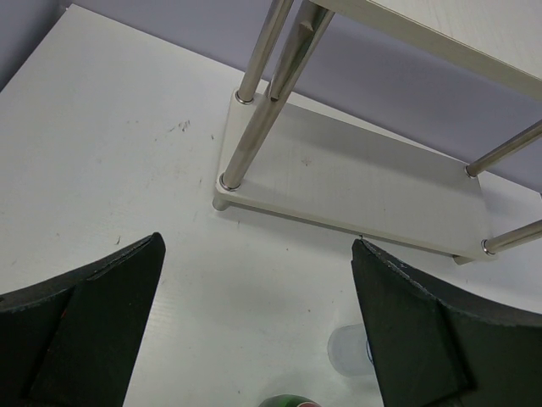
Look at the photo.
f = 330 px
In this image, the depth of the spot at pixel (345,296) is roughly 50.6 cm.
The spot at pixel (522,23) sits 28.7 cm from the camera.
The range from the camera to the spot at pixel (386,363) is 10.5 cm.
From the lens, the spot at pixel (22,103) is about 46.3 cm away.
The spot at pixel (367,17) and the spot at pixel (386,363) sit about 21.4 cm from each other.
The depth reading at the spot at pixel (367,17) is 22.1 cm.
